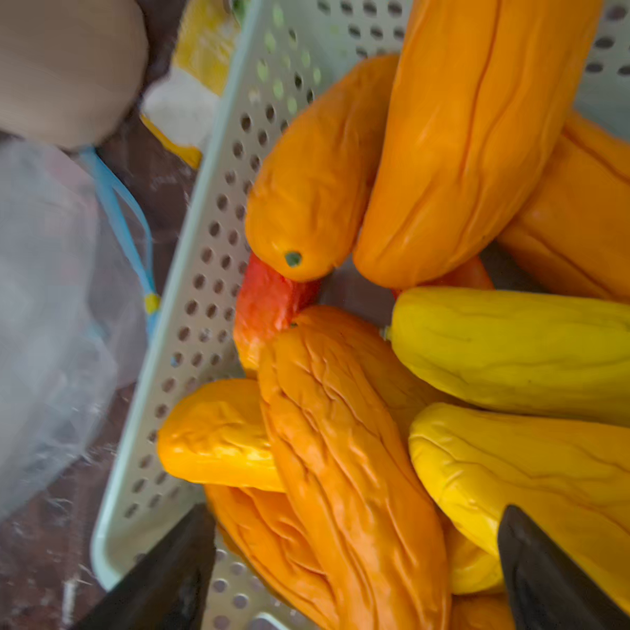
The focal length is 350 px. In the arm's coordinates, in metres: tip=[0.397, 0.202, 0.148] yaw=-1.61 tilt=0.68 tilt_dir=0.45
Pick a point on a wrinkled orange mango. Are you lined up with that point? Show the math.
Wrinkled orange mango: pixel (350, 463)
Where the gripper would land if lowered vertically: (399, 468)
Offset right in the image: about -0.016 m
Offset up in the image: about 0.002 m
Image right, in the arm's axes = (cos(yaw), sin(yaw)) = (cos(-1.61), sin(-1.61)) = (-0.039, -0.999)
Image up, in the arm's axes = (-sin(yaw), cos(yaw)) = (0.999, -0.039)
Move = offset right * image right + offset up * image up = -0.016 * (-0.039, -0.999) + 0.002 * (0.999, -0.039) = (0.003, 0.016) m
New position = tip + move = (0.397, 0.202) + (0.003, 0.016) = (0.400, 0.218) m
Length of the move = sqrt(0.003^2 + 0.016^2) = 0.016 m
Lined up (within 0.02 m)? 0.016 < 0.02, so yes
